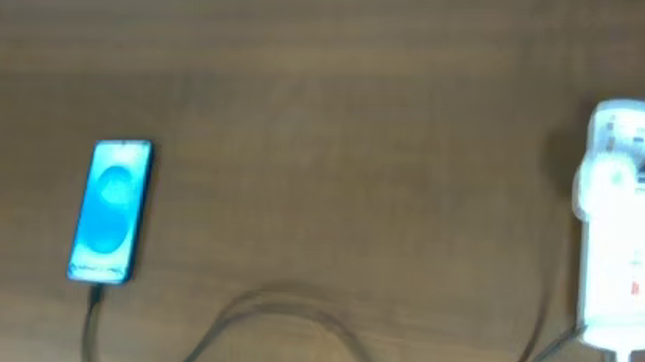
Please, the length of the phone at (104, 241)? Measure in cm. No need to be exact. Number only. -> 16
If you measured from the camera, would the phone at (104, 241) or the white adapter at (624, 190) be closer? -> white adapter
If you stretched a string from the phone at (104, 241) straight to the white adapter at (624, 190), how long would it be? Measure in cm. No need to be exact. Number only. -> 49
